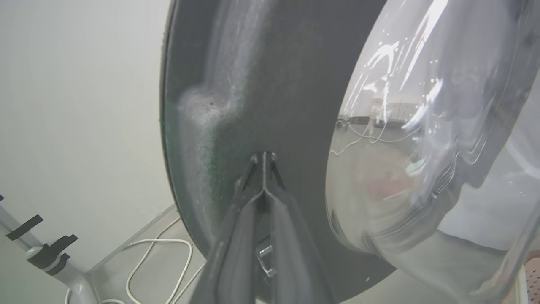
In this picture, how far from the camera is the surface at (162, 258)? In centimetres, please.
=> 81cm.
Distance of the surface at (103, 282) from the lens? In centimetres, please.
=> 75cm.
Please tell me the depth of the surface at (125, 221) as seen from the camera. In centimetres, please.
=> 85cm.
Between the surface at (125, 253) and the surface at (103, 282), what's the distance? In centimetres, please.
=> 12cm.
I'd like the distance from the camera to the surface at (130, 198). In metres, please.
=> 0.84m.
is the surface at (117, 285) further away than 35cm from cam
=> Yes.
